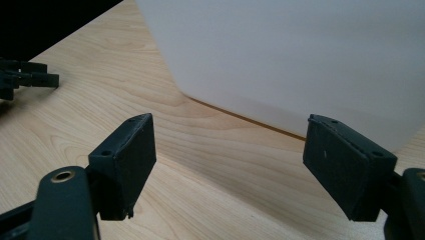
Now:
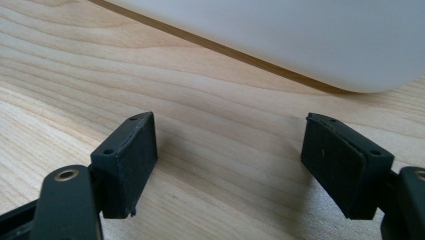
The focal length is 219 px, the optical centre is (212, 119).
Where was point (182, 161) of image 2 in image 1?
[255, 197]
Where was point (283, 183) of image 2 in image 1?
[316, 212]
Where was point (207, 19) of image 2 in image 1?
[265, 116]
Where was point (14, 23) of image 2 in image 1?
[158, 118]
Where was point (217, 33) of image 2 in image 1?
[271, 122]
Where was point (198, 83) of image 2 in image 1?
[262, 150]
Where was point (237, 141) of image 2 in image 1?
[287, 186]
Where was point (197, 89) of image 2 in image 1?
[261, 154]
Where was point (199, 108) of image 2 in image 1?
[263, 166]
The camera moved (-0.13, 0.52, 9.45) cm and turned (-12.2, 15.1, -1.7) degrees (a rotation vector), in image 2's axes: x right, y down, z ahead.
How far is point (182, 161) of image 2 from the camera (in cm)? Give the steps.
Same point in image 1: (255, 197)
Lens distortion: small
Corrected for the turn = (255, 197) rotated by (12.2, -15.1, 1.7) degrees = (194, 147)
Shift in y = 147 − 161 = -14 px
Pixels from centre = 147 − 119 = 28 px
Depth = (focal length × move down − pixels from centre × move ahead) ÷ shift = (219 × 0.52 − 28 × 9.45) ÷ (-14) = (113.88 − 264.6) ÷ (-14) = -150.72 ÷ (-14) = 10.8 cm
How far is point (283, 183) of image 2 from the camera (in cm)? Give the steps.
Same point in image 1: (316, 212)
Lens distortion: small
Corrected for the turn = (316, 212) rotated by (12.2, -15.1, 1.7) degrees = (246, 157)
Shift in x = 246 − 283 = -37 px
Pixels from centre = 246 − 212 = 34 px
Depth = (focal length × move right − pixels from centre × move ahead) ÷ shift = (219 × (-0.13) − 34 × 9.45) ÷ (-37) = (-28.47 − 321.3) ÷ (-37) = -349.77 ÷ (-37) = 9.5 cm
